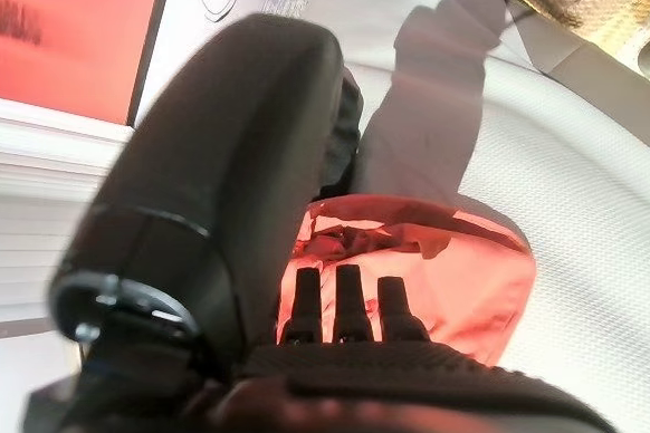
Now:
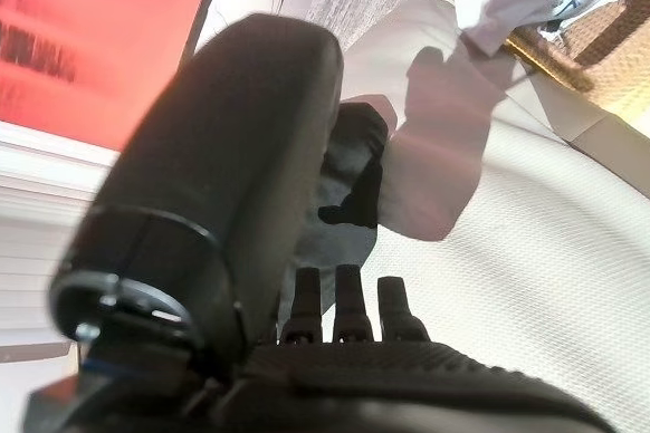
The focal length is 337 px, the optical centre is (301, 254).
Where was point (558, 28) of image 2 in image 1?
out of view
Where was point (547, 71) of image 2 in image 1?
[526, 0]
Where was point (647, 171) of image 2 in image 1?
[621, 97]
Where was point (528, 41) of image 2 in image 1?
out of view
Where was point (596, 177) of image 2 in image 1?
[570, 104]
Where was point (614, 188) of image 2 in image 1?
[587, 113]
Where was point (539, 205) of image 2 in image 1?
[514, 133]
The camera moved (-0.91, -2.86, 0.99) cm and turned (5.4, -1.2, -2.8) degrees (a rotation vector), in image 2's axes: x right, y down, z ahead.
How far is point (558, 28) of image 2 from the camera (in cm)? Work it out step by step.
In image 1: out of view, so can't triangulate
Estimated depth ≈ 45.6 cm
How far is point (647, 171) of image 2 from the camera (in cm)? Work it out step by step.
In image 1: (621, 97)
Lens distortion: small
With the camera's turn undone = (621, 97) rotated by (-5.4, 1.2, 2.8) degrees = (629, 147)
Parallax in y = 147 − 171 = -24 px
Pixels from centre = 147 − 254 = -107 px
Depth = (focal length × move down − pixels from centre × move ahead) / parallax = (337 × (-2.86) − (-107) × 0.99) / (-24) = (-963.82 − (-105.93)) / (-24) = -857.89 / (-24) = 35.7 cm
